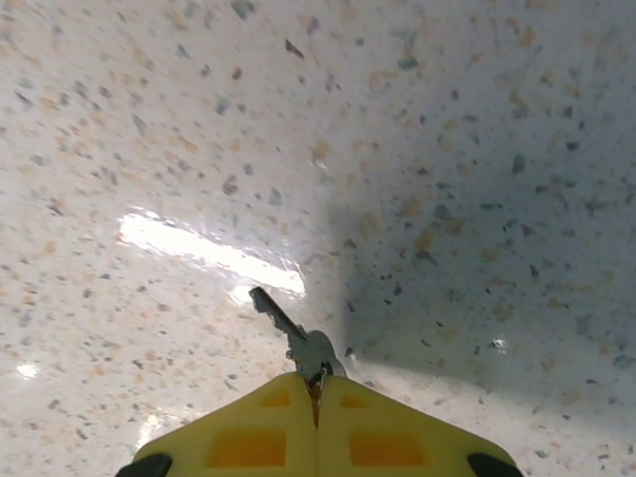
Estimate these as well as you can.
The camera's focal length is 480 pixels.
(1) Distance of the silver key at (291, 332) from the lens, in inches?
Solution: 4.2 inches
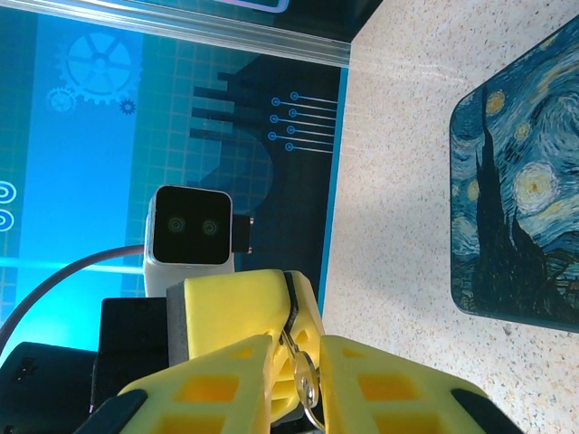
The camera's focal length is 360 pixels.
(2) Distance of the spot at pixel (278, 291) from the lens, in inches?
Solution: 4.2 inches
